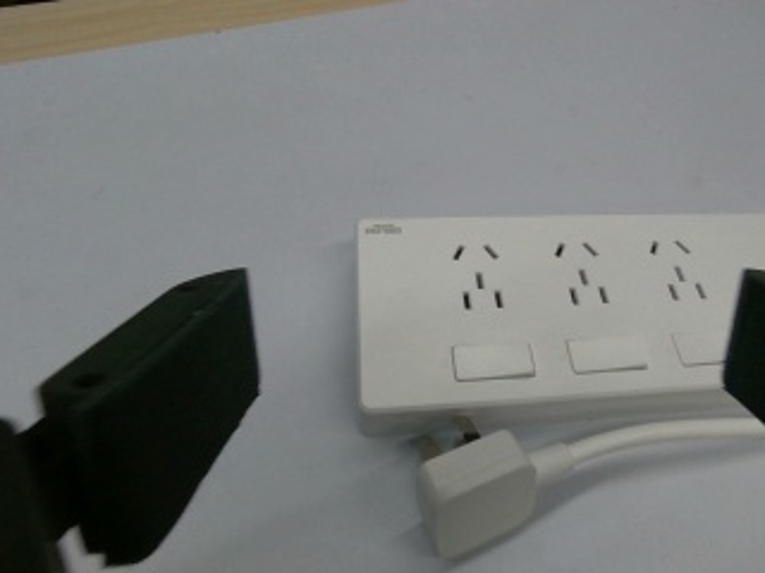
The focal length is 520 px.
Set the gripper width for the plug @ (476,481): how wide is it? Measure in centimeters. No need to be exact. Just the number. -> 4
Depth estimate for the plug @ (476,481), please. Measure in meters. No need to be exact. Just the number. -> 0.16
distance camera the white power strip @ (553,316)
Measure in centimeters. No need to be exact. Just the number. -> 20
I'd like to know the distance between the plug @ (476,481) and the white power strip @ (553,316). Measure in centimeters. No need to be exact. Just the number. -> 7
